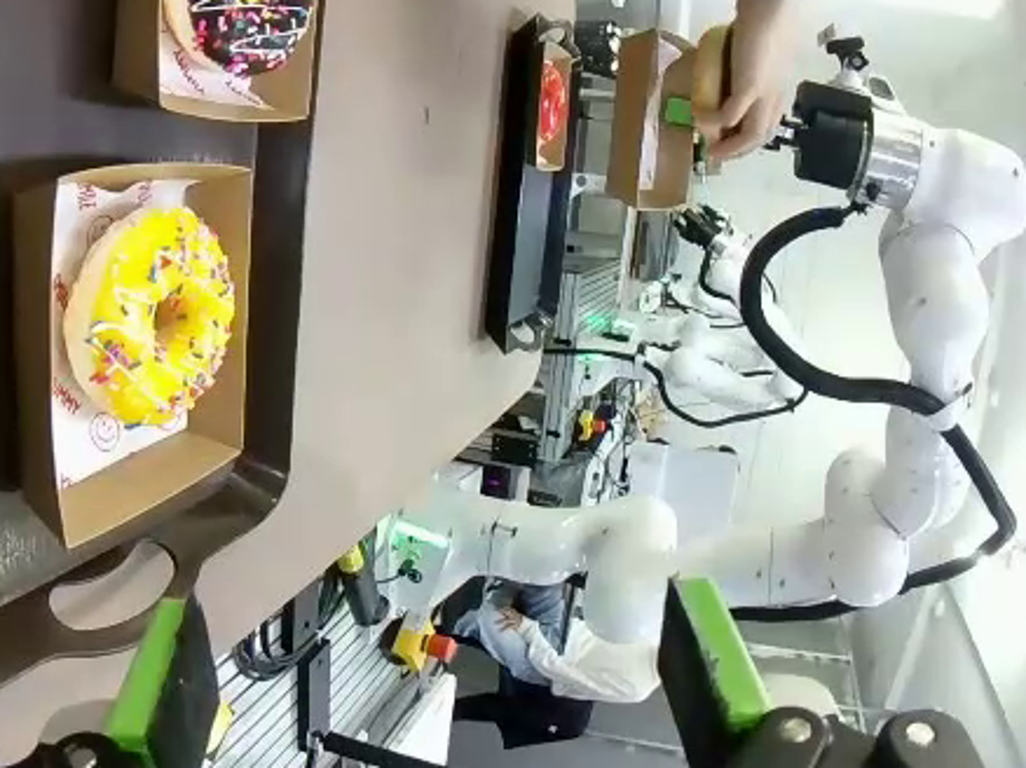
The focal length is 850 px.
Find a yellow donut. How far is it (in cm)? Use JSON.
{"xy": [151, 310], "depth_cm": 33.0}
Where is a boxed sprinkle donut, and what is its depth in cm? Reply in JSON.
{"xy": [219, 3], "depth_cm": 34.0}
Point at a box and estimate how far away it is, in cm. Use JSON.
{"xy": [176, 467], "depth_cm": 38.8}
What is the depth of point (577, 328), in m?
2.876
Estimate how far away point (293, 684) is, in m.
0.949
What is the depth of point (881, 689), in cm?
416.9
